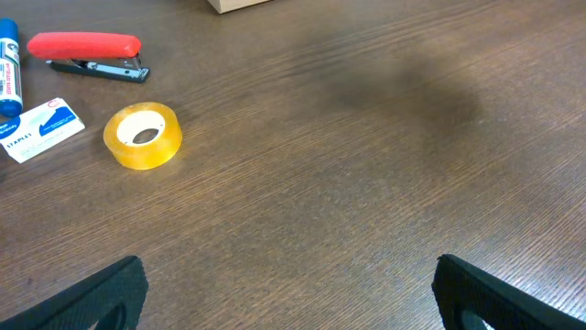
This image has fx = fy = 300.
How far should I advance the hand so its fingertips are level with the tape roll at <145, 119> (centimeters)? 16.3
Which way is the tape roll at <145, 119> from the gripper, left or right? left
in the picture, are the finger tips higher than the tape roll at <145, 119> no
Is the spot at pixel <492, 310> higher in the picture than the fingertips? no
